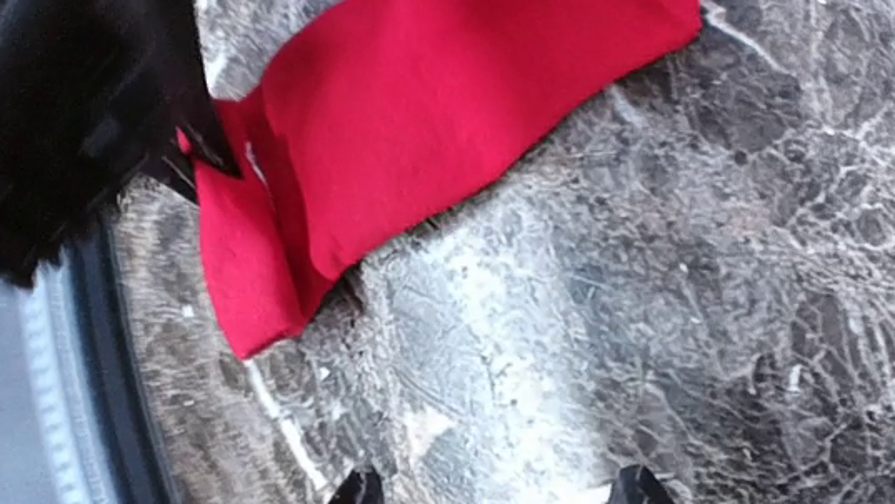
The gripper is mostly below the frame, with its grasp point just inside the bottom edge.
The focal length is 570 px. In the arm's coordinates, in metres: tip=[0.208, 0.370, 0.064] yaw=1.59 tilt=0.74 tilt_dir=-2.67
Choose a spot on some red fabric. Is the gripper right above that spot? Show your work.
Red fabric: pixel (515, 4)
Spot straight below the gripper: (589, 436)
Gap right in the image: about -0.014 m
Gap up in the image: about 0.104 m
Image right, in the arm's axes = (cos(yaw), sin(yaw)) = (cos(1.59), sin(1.59)) = (-0.019, 1.000)
Image up, in the arm's axes = (-sin(yaw), cos(yaw)) = (-1.000, -0.019)
Move = gap right * image right + gap up * image up = -0.014 * (-0.019, 1.000) + 0.104 * (-1.000, -0.019) = (-0.104, -0.016) m
Target = tip + move = (0.208, 0.370) + (-0.104, -0.016) = (0.104, 0.354) m
Distance to move = sqrt((-0.104)^2 + (-0.016)^2) = 0.105 m
Lined up (within 0.02 m)? 0.105 >= 0.02, so no
